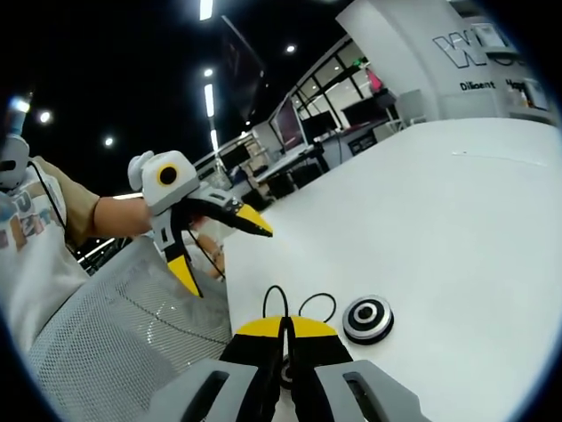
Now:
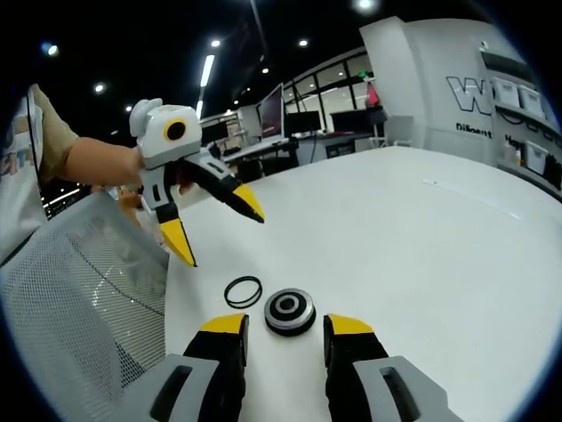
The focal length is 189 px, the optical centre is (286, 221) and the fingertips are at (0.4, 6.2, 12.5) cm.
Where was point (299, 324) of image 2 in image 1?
[379, 332]
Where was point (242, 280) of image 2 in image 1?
[312, 297]
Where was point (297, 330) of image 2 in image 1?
[376, 338]
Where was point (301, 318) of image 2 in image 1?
[380, 325]
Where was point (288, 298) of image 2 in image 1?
[365, 307]
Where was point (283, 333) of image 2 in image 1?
[363, 342]
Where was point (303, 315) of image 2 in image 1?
[382, 322]
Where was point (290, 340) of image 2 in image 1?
[370, 349]
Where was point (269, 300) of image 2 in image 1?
[347, 311]
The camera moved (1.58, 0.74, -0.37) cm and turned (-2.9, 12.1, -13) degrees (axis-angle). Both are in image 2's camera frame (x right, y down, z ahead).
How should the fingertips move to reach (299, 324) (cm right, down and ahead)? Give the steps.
Same point in image 1: (379, 332)
Lens distortion: too large to triangulate
Estimated depth ≈ 12.9 cm
Right of the camera ≈ 1.1 cm
Down from the camera ≈ 7.9 cm
Offset = (right, down, depth) − fingertips = (1.1, 7.9, 12.9) − (0.4, 6.2, 12.5) = (0.7, 1.7, 0.4) cm
Between the fingers? maybe
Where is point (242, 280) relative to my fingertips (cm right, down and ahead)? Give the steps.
Same point in image 1: (312, 297)
Lens distortion: too large to triangulate
Estimated depth ≈ 20.7 cm
Right of the camera ≈ -5.1 cm
Down from the camera ≈ 6.9 cm
Offset = (right, down, depth) − fingertips = (-5.1, 6.9, 20.7) − (0.4, 6.2, 12.5) = (-5.5, 0.7, 8.2) cm
Between the fingers? no
